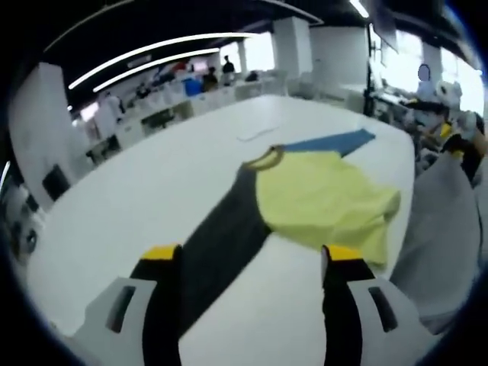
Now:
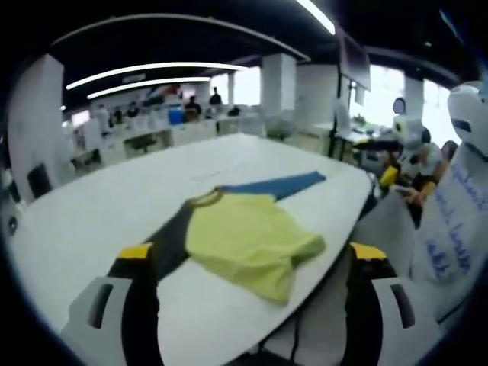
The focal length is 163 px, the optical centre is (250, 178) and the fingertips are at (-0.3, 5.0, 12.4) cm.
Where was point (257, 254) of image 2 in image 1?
[349, 215]
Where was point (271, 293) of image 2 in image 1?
[375, 256]
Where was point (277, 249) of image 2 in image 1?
[367, 207]
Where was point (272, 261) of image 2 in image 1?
[369, 220]
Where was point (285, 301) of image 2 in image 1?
[384, 265]
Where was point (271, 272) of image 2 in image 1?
[371, 233]
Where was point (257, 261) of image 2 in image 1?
[353, 223]
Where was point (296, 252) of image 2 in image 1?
[386, 209]
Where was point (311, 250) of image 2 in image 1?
[394, 207]
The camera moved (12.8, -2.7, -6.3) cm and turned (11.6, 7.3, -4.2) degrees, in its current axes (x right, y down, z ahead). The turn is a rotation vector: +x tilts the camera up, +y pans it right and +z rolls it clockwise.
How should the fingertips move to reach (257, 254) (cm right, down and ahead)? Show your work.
Same point in image 1: (349, 215)
Lens distortion: too large to triangulate
Estimated depth ≈ 32.1 cm
Right of the camera ≈ 1.5 cm
Down from the camera ≈ 16.1 cm
From the fingertips = (right, down, depth) − fingertips = (1.5, 16.1, 32.1) − (-0.3, 5.0, 12.4) = (1.8, 11.1, 19.7) cm
If I closed now, would that point be between the fingertips? no
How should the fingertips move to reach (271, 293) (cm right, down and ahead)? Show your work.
Same point in image 1: (375, 256)
Lens distortion: too large to triangulate
Estimated depth ≈ 22.9 cm
Right of the camera ≈ 3.7 cm
Down from the camera ≈ 19.8 cm
From the fingertips = (right, down, depth) − fingertips = (3.7, 19.8, 22.9) − (-0.3, 5.0, 12.4) = (4.0, 14.8, 10.5) cm
If I closed now, would that point be between the fingertips? no
